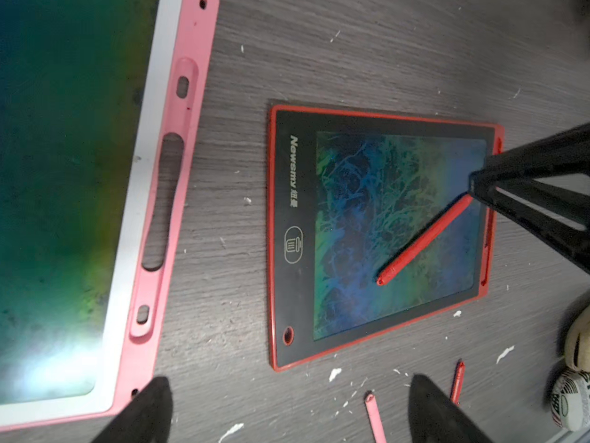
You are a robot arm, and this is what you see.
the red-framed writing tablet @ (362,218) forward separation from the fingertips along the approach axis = 0.120 m
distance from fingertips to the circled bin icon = 0.094 m
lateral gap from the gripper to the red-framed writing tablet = 0.053 m right
